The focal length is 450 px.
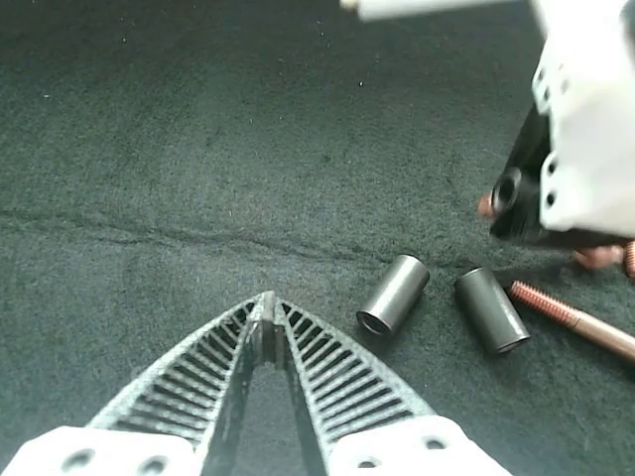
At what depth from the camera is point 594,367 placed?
17.5 centimetres

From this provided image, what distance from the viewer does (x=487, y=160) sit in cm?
22.9

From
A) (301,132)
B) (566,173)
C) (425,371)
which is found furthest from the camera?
(301,132)

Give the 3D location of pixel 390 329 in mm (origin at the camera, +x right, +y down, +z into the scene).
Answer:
(27, 34, 169)

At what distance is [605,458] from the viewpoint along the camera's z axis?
0.158 meters

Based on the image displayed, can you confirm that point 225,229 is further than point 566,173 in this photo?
Yes

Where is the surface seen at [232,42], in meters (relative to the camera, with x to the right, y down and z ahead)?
(-0.053, -0.123, 0.278)

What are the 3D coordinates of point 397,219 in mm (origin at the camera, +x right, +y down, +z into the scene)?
(37, -10, 209)

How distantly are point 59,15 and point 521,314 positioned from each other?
1.071 feet

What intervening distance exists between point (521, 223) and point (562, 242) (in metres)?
0.019

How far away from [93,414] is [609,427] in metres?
0.188

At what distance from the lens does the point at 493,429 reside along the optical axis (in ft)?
0.534

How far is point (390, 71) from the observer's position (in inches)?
10.41

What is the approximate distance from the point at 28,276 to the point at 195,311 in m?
0.075

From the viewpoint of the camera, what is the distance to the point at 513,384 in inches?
6.74

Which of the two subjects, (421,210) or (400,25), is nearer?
(421,210)

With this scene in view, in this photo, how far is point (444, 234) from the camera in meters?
0.206

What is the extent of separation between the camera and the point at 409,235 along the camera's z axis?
20.5 cm

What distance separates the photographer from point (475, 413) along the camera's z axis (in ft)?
0.544

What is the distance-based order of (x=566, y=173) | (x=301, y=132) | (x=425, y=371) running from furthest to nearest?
(x=301, y=132), (x=425, y=371), (x=566, y=173)

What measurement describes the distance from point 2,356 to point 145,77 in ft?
0.541

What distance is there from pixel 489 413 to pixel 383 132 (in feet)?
0.473

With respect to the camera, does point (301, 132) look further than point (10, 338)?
Yes
